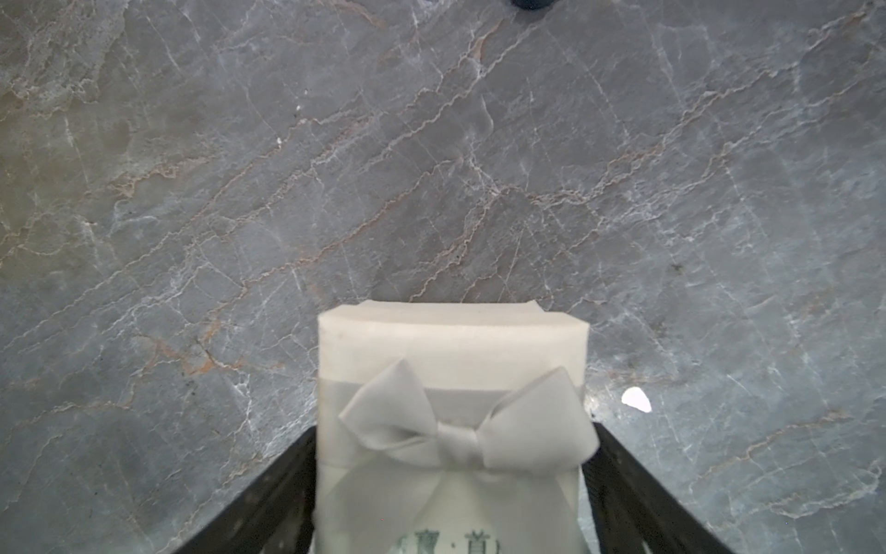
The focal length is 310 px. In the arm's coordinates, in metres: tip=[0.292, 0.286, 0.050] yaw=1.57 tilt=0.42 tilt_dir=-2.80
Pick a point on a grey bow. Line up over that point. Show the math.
Grey bow: at (468, 431)
Where the gripper would land: (449, 447)
Offset right in the image ≈ 0.007 m
Offset up in the image ≈ 0.015 m
Image right, in the arm's axes = (cos(yaw), sin(yaw)) = (cos(1.57), sin(1.57)) = (0.001, 1.000)
Image up, in the arm's axes = (-sin(yaw), cos(yaw)) = (-1.000, 0.001)
Move = offset right × image right + offset up × image up = 0.007 × (0.001, 1.000) + 0.015 × (-1.000, 0.001) = (-0.015, 0.007) m
Target = tip + move = (0.292, 0.286) + (-0.015, 0.007) = (0.277, 0.293) m
Distance to move = √((-0.015)² + 0.007²) = 0.017 m
Lined up already (within 0.02 m)? 0.017 < 0.02, so yes
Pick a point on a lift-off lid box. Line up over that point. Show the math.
Lift-off lid box: at (451, 346)
Where the gripper would land: (449, 447)
Offset right in the image ≈ 0.002 m
Offset up in the image ≈ 0.033 m
Image right, in the arm's axes = (cos(yaw), sin(yaw)) = (cos(1.57), sin(1.57)) = (0.001, 1.000)
Image up, in the arm's axes = (-sin(yaw), cos(yaw)) = (-1.000, 0.001)
Move = offset right × image right + offset up × image up = 0.002 × (0.001, 1.000) + 0.033 × (-1.000, 0.001) = (-0.033, 0.002) m
Target = tip + move = (0.292, 0.286) + (-0.033, 0.002) = (0.259, 0.288) m
Distance to move = √((-0.033)² + 0.002²) = 0.033 m
Lined up already (within 0.02 m)? 0.033 ≥ 0.02, so no
